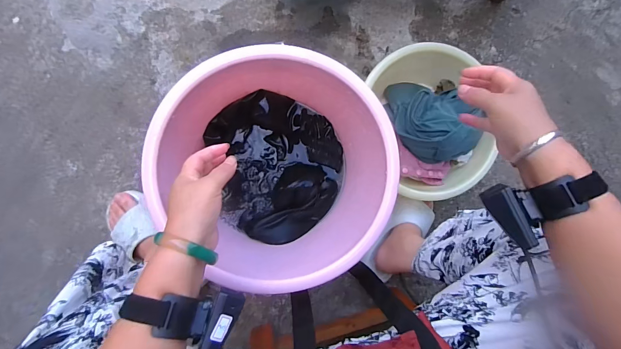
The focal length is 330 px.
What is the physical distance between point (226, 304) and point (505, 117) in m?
0.35

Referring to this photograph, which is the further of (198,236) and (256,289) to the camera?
(256,289)

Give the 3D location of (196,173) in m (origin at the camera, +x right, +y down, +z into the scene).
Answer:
(-0.125, -0.001, 0.372)

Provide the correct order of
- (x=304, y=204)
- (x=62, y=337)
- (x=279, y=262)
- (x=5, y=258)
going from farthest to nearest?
(x=5, y=258), (x=304, y=204), (x=279, y=262), (x=62, y=337)

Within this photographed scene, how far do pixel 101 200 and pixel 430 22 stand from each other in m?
0.82

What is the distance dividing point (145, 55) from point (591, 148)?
108.5 cm

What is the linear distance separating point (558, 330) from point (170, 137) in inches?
21.00

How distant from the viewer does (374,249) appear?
0.72 metres

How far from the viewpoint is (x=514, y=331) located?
405mm

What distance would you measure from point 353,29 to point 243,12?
0.24 metres

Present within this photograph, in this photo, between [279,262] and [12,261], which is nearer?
[279,262]

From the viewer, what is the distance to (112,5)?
0.68 meters

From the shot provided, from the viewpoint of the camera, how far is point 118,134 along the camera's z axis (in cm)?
69.4

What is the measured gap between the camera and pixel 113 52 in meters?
0.69

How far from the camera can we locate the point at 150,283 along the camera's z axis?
30.1 centimetres

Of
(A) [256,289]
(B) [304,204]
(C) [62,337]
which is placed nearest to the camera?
(C) [62,337]

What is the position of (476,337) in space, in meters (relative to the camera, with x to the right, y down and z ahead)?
(0.207, 0.202, 0.417)

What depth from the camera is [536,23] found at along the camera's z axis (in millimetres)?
819

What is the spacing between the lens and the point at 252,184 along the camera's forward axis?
1.996 feet

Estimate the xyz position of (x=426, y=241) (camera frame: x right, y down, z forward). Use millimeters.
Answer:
(223, 129, 642)

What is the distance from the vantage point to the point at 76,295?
414 mm

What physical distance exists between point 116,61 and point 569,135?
1.08 m

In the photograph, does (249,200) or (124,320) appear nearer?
(124,320)
